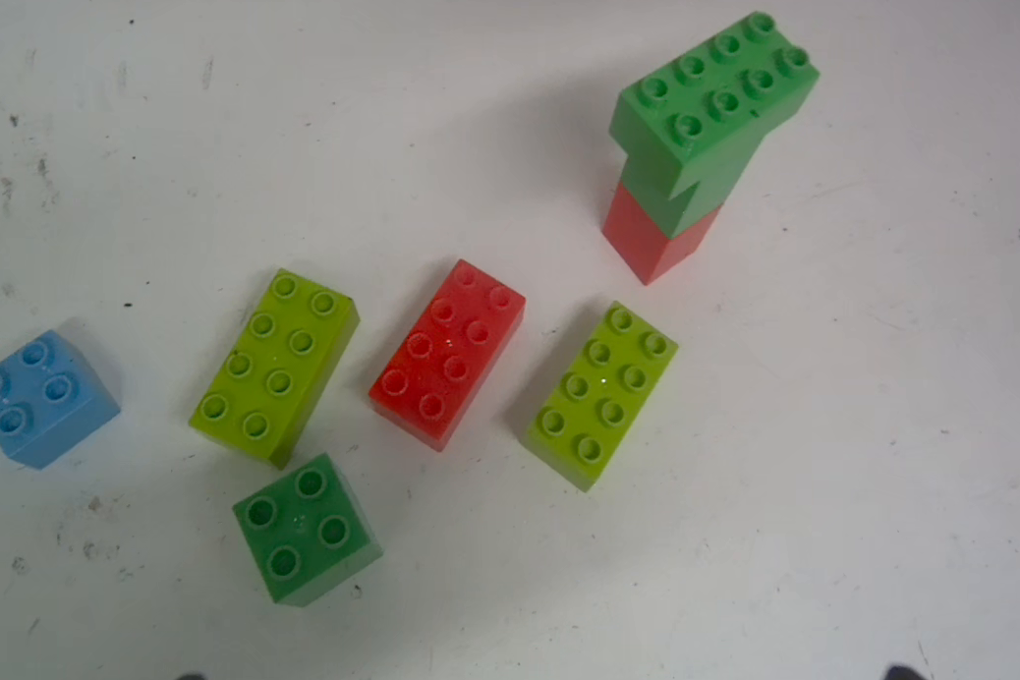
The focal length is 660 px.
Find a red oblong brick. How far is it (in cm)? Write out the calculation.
Pixel: (425, 386)
Opposite edges: (401, 427), (493, 279)
Apparent size = √((493 − 401)² + (427 − 279)²) = 174 px
Real size ≈ 6.5 cm
Depth = focal length × real size / apparent size = 660 × 6.5 / 174 = 24.7 cm
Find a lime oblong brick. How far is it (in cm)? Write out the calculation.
Pixel: (255, 407)
Opposite edges: (235, 345), (323, 389)
Apparent size = √((323 − 235)² + (389 − 345)²) = 98 px
Real size ≈ 3.5 cm
Depth = focal length × real size / apparent size = 660 × 3.5 / 98 = 23.6 cm
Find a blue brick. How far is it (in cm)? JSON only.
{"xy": [39, 399], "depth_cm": 22.9}
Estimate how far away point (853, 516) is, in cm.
26.6
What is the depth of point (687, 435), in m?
0.271
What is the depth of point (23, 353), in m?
0.230
